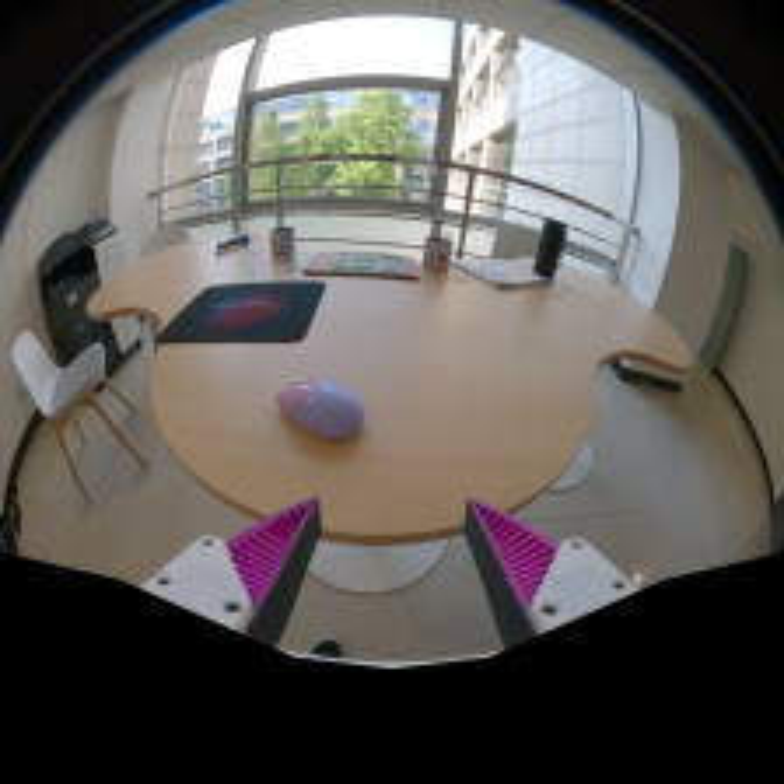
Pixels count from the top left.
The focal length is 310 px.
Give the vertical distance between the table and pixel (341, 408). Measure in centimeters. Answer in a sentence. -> Its height is 2.6 cm.
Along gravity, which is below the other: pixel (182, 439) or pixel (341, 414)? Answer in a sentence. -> It's pixel (182, 439).
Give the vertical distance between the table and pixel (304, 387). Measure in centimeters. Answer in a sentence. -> It's 3.3 cm up.
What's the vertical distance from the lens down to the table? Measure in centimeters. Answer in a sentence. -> It's 24.0 cm up.
